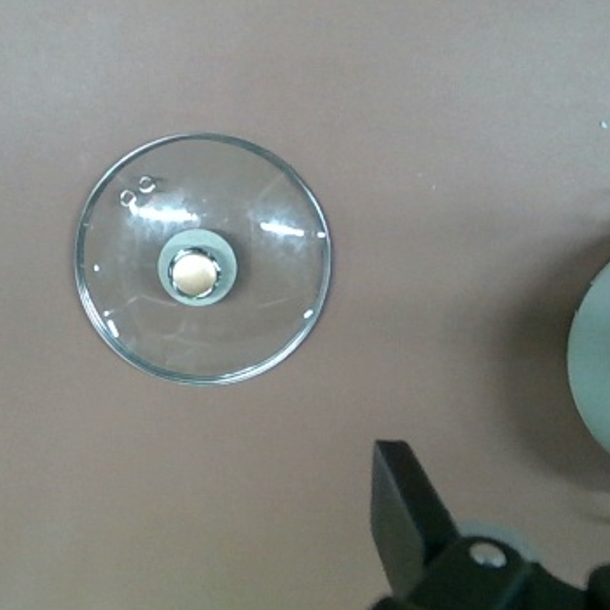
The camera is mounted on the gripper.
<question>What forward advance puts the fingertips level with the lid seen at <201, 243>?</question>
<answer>approx. 43.3 centimetres</answer>
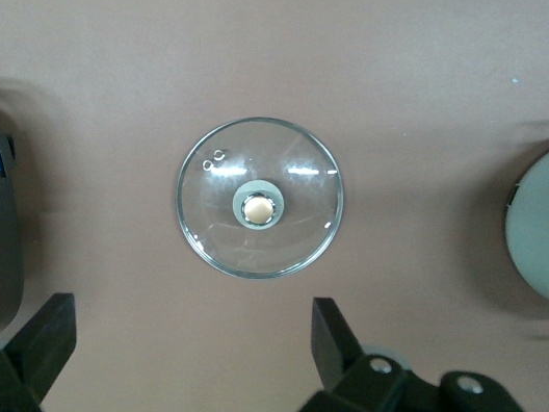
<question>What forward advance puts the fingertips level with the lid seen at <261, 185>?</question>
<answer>approx. 38.9 centimetres</answer>
